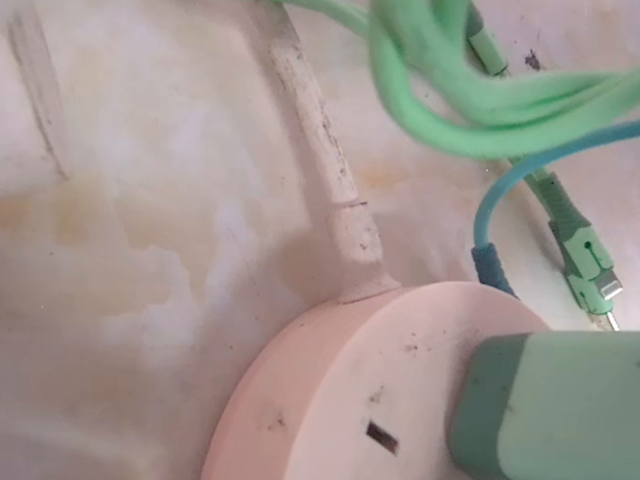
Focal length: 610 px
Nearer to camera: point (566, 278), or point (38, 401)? point (38, 401)
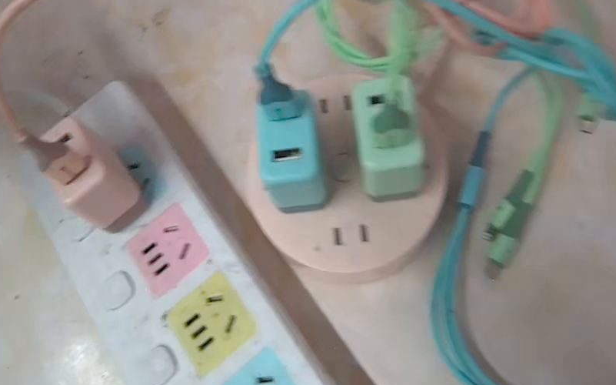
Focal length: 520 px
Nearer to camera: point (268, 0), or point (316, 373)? point (316, 373)
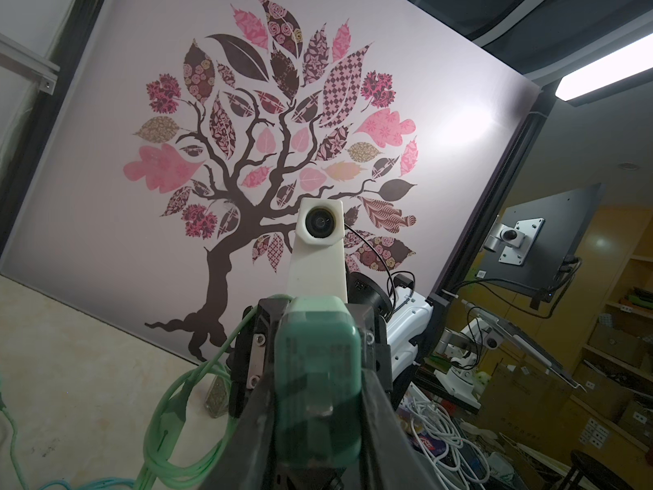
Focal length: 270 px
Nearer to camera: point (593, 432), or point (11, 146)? point (11, 146)
